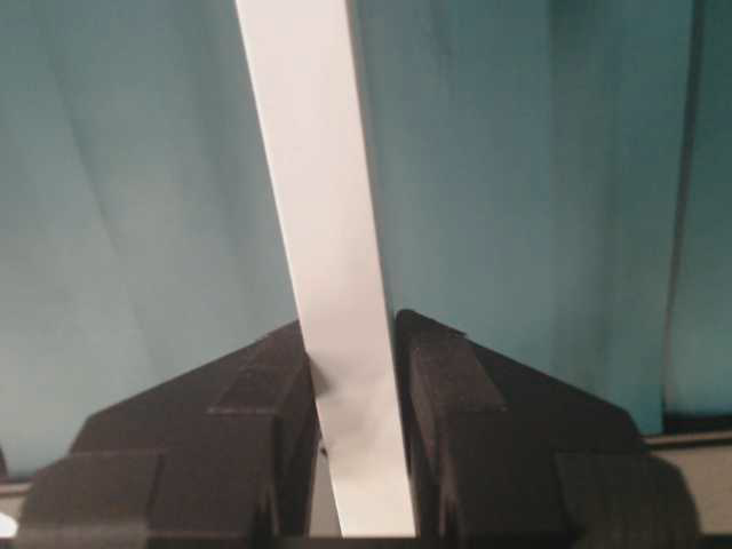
What is the direct line distance between point x=372, y=325 and point x=110, y=81 (centimeters)?
33.9
What is the direct line distance between point x=148, y=145 and point x=427, y=248 (centimeters)?
17.2
What is the direct line distance between point x=711, y=476 and point x=183, y=102 (centimeters)?
39.8
Which is closer to the camera if you compare point x=372, y=325 and point x=110, y=81?
point x=372, y=325
Give the depth of point x=539, y=193 relative to the camera. [centimeters]
42.2
Find the depth of point x=711, y=476. [centimeters]
47.5
